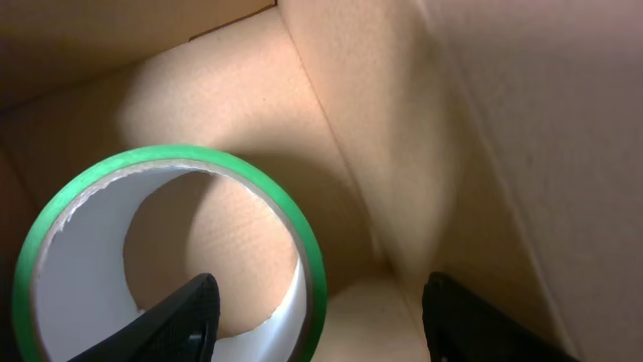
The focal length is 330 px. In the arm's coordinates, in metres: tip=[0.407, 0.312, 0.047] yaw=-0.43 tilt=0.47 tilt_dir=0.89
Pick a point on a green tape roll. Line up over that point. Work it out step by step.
Green tape roll: at (148, 166)
Going straight down, the gripper lands at: (317, 299)
Offset right in the image: about -0.049 m
Offset up in the image: about 0.039 m
Image right, in the arm's axes = (cos(yaw), sin(yaw)) = (cos(-0.43), sin(-0.43)) = (0.909, -0.417)
Image up, in the arm's axes = (-sin(yaw), cos(yaw)) = (0.417, 0.909)
Move = offset right * image right + offset up * image up = -0.049 * (0.909, -0.417) + 0.039 * (0.417, 0.909) = (-0.028, 0.056) m
New position = tip + move = (0.407, 0.312) + (-0.028, 0.056) = (0.379, 0.368) m
Distance to move = sqrt((-0.028)^2 + 0.056^2) = 0.063 m
Lined up already (within 0.02 m)? 0.063 >= 0.02, so no
